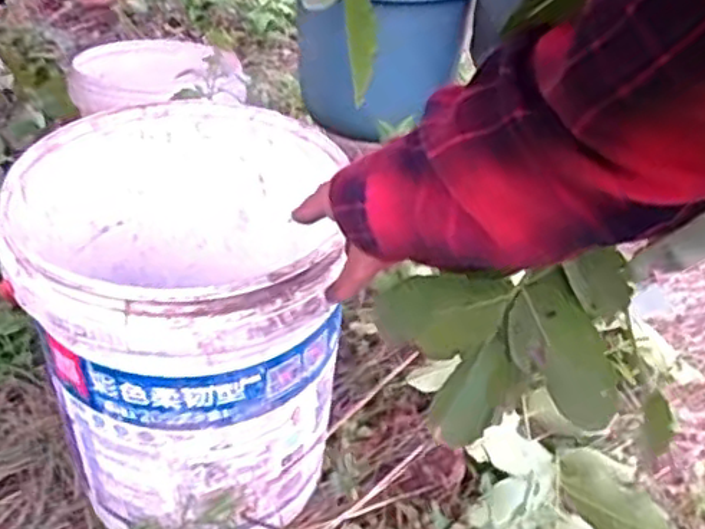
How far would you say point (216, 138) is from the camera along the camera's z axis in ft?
2.735

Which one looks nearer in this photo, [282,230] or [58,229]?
[58,229]

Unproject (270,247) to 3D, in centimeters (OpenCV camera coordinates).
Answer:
(-9.1, -1.8, 90.4)

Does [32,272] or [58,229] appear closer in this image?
[32,272]

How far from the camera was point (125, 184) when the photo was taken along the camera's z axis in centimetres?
84.1

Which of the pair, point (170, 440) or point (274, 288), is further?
point (170, 440)

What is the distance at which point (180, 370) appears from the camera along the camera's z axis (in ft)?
2.100

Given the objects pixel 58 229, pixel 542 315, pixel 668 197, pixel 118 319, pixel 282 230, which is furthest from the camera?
pixel 282 230

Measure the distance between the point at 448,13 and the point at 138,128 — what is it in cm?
57.3

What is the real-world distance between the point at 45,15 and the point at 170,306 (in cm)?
167.1

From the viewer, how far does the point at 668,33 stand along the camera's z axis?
0.779 feet

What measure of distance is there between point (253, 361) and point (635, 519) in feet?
1.329

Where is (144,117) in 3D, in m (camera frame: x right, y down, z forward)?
(-0.208, -0.147, 0.810)

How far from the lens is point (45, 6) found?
201.4 centimetres

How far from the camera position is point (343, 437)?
0.934 m

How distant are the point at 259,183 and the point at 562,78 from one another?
1.975 feet

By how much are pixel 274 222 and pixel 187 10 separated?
4.514 ft

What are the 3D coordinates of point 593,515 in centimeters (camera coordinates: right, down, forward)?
(24.0, 25.0, 80.7)

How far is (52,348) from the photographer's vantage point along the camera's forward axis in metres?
0.679

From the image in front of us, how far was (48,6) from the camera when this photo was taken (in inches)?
79.59

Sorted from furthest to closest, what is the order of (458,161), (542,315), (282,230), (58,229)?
1. (282,230)
2. (58,229)
3. (542,315)
4. (458,161)

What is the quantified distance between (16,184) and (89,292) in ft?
0.579

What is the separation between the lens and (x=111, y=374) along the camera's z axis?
65.7cm
